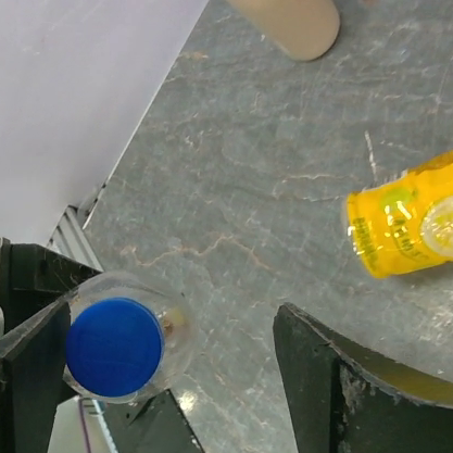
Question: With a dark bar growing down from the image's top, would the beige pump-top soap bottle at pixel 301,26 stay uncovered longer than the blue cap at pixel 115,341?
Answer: no

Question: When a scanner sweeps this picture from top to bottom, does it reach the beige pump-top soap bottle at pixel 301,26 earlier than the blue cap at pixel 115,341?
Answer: yes

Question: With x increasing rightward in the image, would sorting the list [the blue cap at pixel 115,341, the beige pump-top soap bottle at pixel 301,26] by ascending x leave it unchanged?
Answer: yes

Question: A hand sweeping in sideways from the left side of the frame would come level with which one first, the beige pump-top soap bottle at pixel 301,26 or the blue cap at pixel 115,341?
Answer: the blue cap

